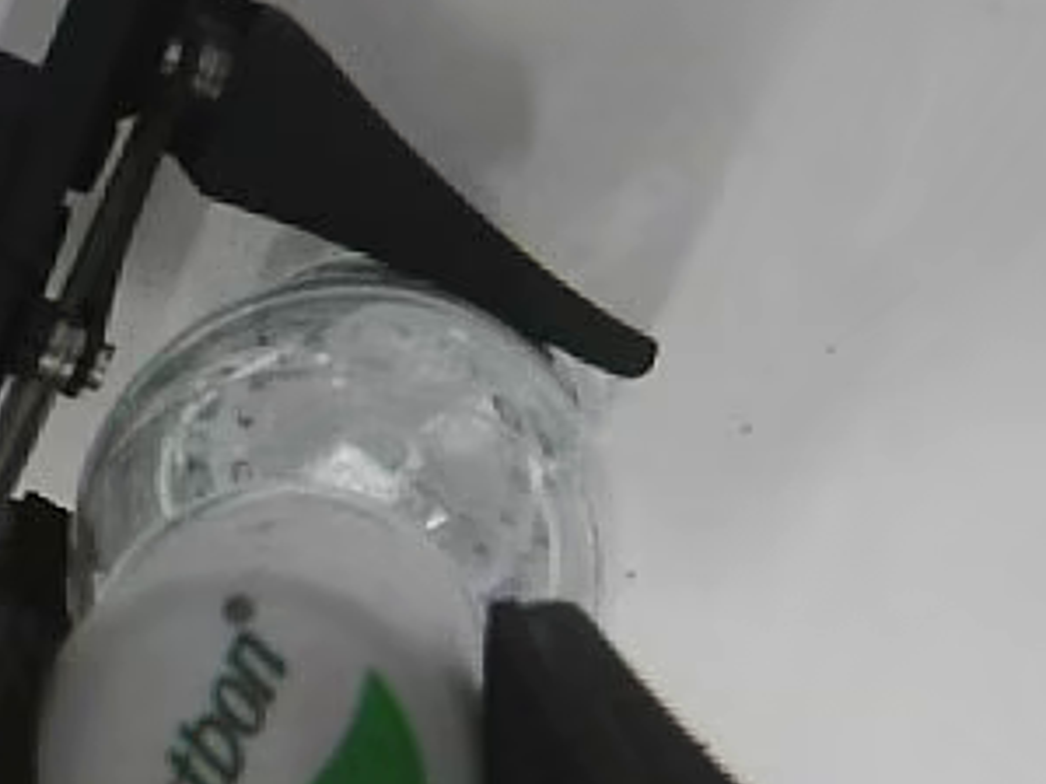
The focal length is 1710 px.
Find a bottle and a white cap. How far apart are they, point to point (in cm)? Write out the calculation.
Bottle: at (218, 708), depth ≈ 11.0 cm
White cap: at (257, 771), depth ≈ 10.9 cm
Difference across the image ≈ 0.5 cm
Depth difference = 11.0 - 10.9 = 0.1 cm
Straight-line distance = sqrt(difference across the image^2 + depth difference^2) = sqrt(0.5^2 + 0.1^2) = 0.5 cm
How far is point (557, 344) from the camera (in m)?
0.22
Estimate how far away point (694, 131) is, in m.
0.27
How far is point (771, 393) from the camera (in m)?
0.27
